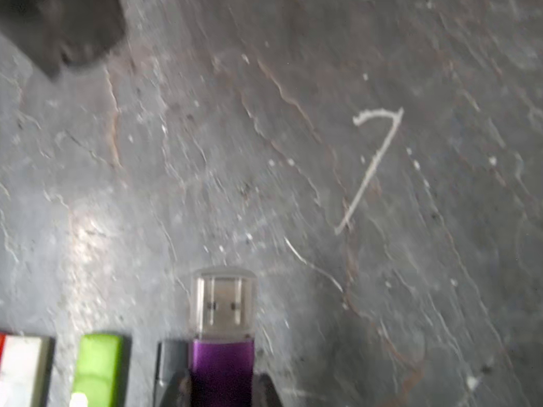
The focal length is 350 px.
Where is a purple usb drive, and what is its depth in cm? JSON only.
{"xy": [223, 299], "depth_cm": 9.3}
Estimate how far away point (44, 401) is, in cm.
16.0
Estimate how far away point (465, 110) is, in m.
0.177
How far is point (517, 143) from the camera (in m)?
0.170
